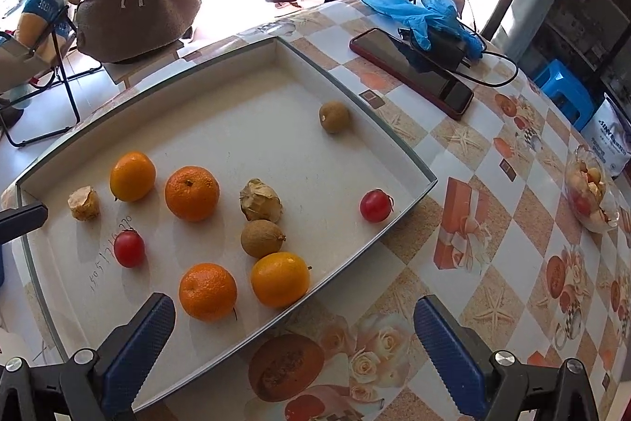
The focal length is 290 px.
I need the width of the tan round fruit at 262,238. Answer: ~2.6 cm.
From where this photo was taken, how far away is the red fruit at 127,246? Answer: ~16.7 cm.
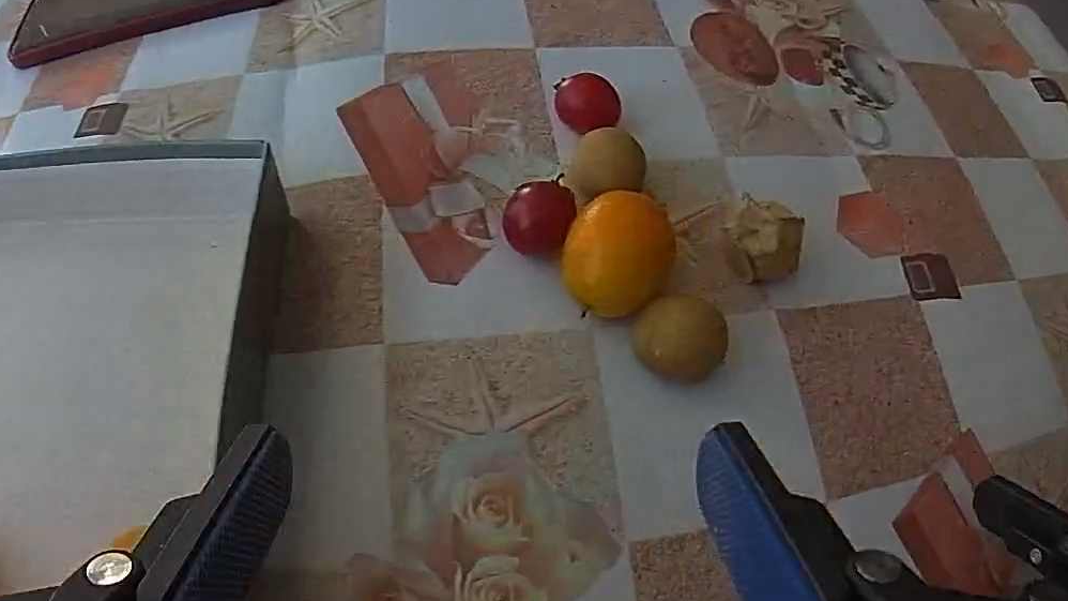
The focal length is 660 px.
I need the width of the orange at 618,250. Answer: ~3.1 cm.
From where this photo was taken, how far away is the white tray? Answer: ~18.6 cm.
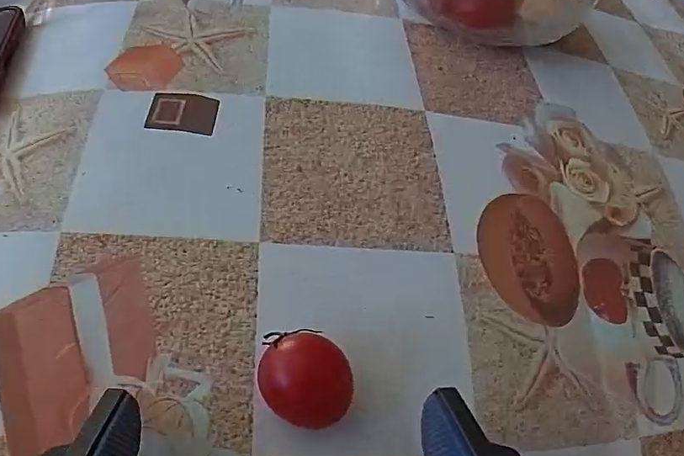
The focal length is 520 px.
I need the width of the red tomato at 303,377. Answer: ~2.3 cm.
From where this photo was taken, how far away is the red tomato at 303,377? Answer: ~12.1 cm.
